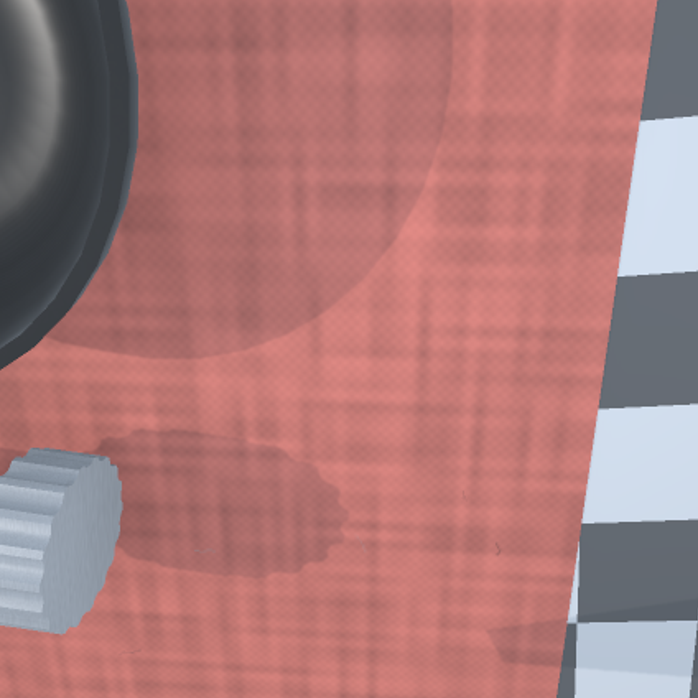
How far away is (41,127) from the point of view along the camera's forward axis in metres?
0.134

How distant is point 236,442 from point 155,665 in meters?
0.075

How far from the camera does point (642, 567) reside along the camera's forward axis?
156 millimetres

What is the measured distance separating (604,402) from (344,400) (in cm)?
5.8

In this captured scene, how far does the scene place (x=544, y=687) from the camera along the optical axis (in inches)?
6.69

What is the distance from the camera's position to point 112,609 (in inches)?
6.93

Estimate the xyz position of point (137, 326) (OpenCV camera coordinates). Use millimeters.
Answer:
(-47, -5, 150)

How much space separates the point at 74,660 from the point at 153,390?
0.088 metres

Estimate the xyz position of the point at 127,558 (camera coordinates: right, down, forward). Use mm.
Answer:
(-57, 54, 170)

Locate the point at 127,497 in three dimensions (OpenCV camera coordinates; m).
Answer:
(-0.055, 0.037, 0.164)

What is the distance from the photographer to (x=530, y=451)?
149 millimetres

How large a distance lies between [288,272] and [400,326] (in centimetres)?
2.7

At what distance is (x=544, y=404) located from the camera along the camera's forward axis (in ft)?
0.477

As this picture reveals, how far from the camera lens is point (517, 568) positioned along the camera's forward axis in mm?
159

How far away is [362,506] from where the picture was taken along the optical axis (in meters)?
0.158

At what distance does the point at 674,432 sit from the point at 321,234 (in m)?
0.089

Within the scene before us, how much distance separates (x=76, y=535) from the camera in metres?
0.141
